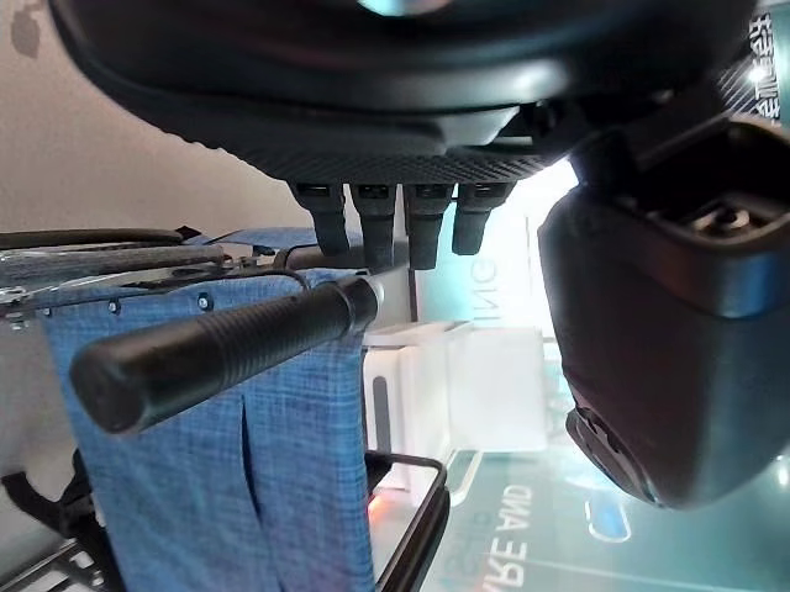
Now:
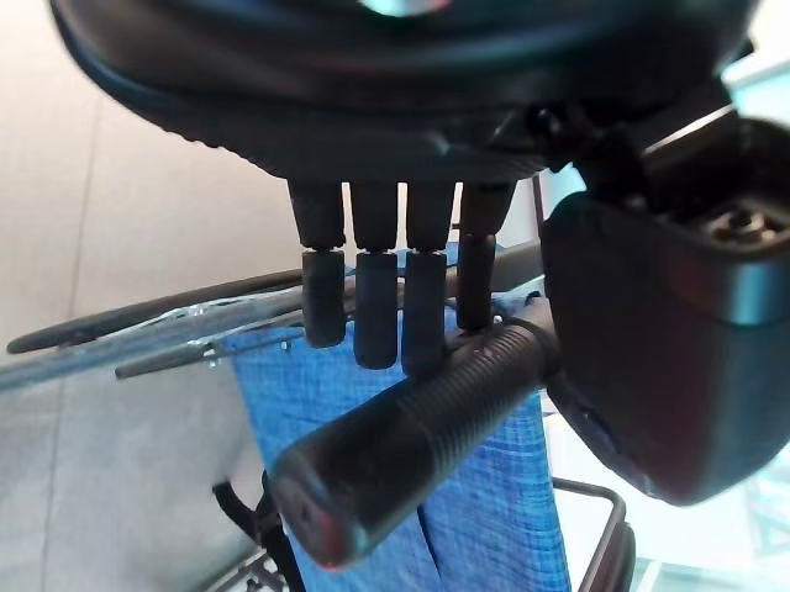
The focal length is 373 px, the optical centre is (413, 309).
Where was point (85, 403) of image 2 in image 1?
out of view
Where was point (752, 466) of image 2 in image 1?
on the gripper
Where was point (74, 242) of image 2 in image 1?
out of view
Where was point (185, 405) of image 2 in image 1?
out of view
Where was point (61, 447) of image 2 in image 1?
out of view
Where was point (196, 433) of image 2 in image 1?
out of view
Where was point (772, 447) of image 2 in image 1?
on the gripper
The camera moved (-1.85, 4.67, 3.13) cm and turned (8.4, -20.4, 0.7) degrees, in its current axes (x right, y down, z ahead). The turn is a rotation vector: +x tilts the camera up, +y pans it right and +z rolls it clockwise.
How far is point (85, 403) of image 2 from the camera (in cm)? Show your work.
Match in image 1: out of view, so can't triangulate
Depth by eye ≈ 64.9 cm
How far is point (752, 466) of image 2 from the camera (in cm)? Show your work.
Match in image 1: it moves with the camera, so can't triangulate
Depth by eye ≈ 6.0 cm
